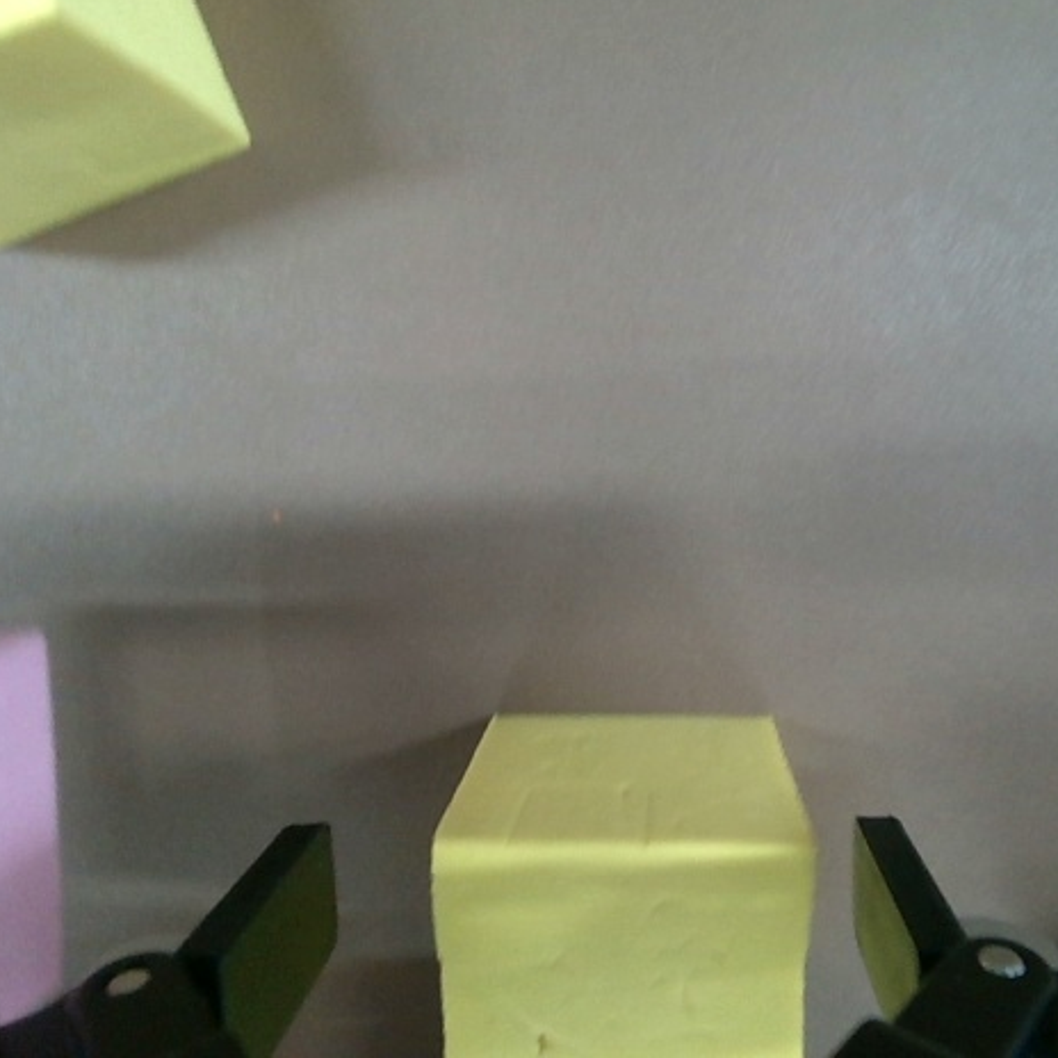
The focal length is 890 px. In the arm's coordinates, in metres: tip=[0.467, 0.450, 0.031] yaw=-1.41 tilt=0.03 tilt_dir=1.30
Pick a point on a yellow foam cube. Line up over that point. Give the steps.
Yellow foam cube: pixel (625, 858)
Going straight down, the gripper lands at: (594, 835)
Error right in the image ≈ 0.007 m
Error up in the image ≈ 0.012 m (as if seen from straight overhead; perspective puts the point's pixel below the landing spot)
Image right, in the arm's axes = (cos(yaw), sin(yaw)) = (cos(-1.41), sin(-1.41)) = (0.160, -0.987)
Image up, in the arm's axes = (-sin(yaw), cos(yaw)) = (0.987, 0.160)
Move = error right * image right + error up * image up = 0.007 * (0.160, -0.987) + 0.012 * (0.987, 0.160) = (0.013, -0.005) m
New position = tip + move = (0.467, 0.450) + (0.013, -0.005) = (0.480, 0.445) m
Distance to move = sqrt(0.013^2 + (-0.005)^2) = 0.014 m
Already lined up (within 0.02 m)? 0.014 < 0.02, so yes
